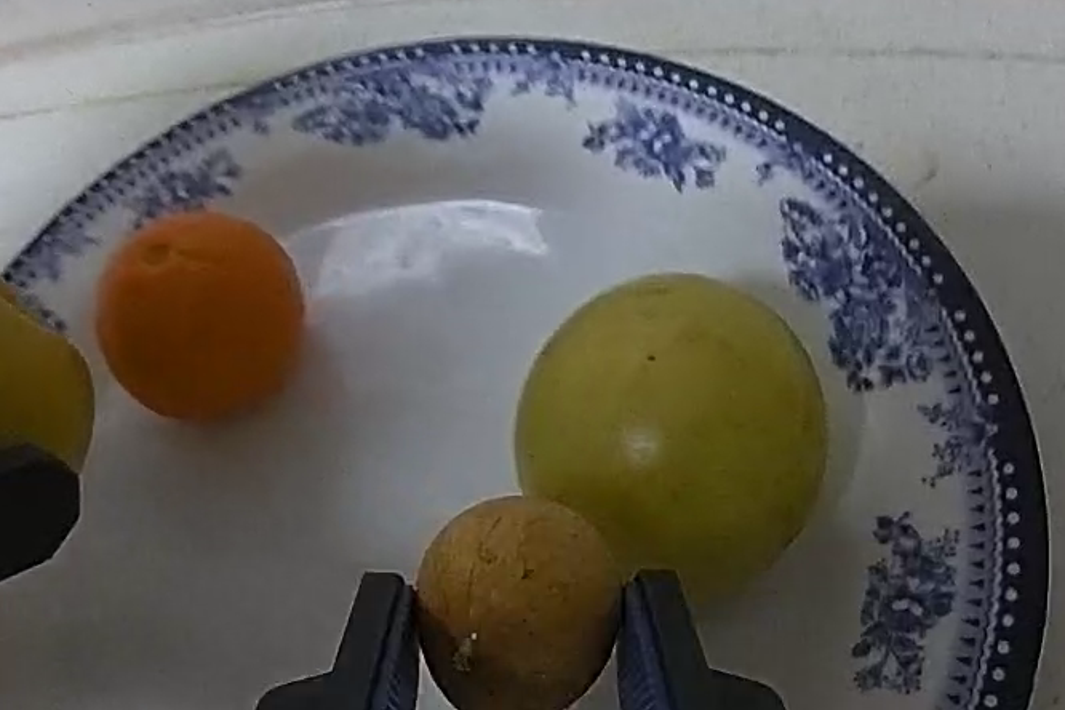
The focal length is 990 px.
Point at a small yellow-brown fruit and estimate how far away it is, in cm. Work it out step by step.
Position in the image: (515, 589)
Endpoints: (416, 610), (618, 610)
Span in pixels = 618 - 416 = 202 px
Real span ≈ 2.4 cm
Depth = focal length × real span / span in pixels = 990 × 2.4 / 202 = 11.8 cm
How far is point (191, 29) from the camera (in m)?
0.263
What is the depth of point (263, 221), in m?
0.208
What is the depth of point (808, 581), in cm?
14.9
